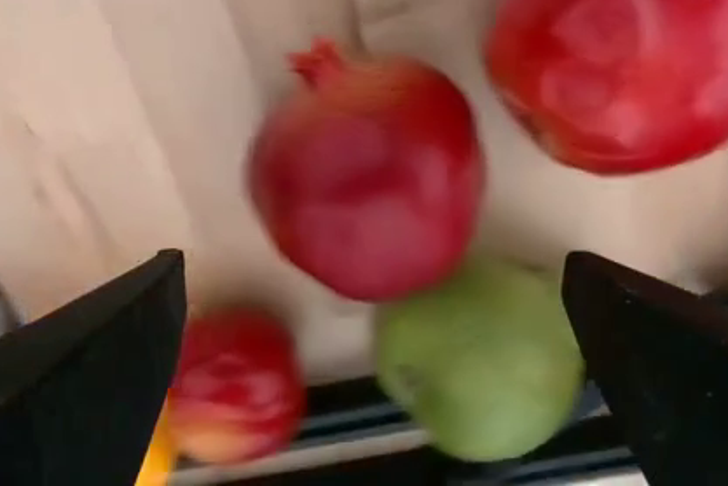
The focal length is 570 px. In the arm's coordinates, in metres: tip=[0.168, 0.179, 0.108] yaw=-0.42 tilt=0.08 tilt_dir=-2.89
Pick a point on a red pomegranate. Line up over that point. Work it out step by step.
Red pomegranate: pixel (367, 175)
Where the gripper would land: (382, 179)
Gap right in the picture ≈ -0.004 m
Gap up in the picture ≈ 0.001 m
Picture right, in the arm's axes = (cos(yaw), sin(yaw)) = (cos(-0.42), sin(-0.42)) = (0.913, -0.408)
Picture up, in the arm's axes = (-sin(yaw), cos(yaw)) = (0.408, 0.913)
Move = gap right × picture right + gap up × picture up = -0.004 × (0.913, -0.408) + 0.001 × (0.408, 0.913) = (-0.003, 0.003) m
Target = tip + move = (0.168, 0.179) + (-0.003, 0.003) = (0.165, 0.182) m
Length of the move = √((-0.003)² + 0.003²) = 0.004 m
Lined up already (within 0.02 m)? 0.004 < 0.02, so yes
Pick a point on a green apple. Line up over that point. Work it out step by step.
Green apple: pixel (480, 361)
Where the gripper would land: (382, 179)
Gap right in the picture ≈ 0.036 m
Gap up in the picture ≈ -0.068 m
Picture right, in the arm's axes = (cos(yaw), sin(yaw)) = (cos(-0.42), sin(-0.42)) = (0.913, -0.408)
Picture up, in the arm's axes = (-sin(yaw), cos(yaw)) = (0.408, 0.913)
Move = gap right × picture right + gap up × picture up = 0.036 × (0.913, -0.408) + (-0.068) × (0.408, 0.913) = (0.005, -0.077) m
Target = tip + move = (0.168, 0.179) + (0.005, -0.077) = (0.173, 0.102) m
Length of the move = √(0.005² + (-0.077)²) = 0.077 m
Lined up already (within 0.02 m)? 0.077 ≥ 0.02, so no
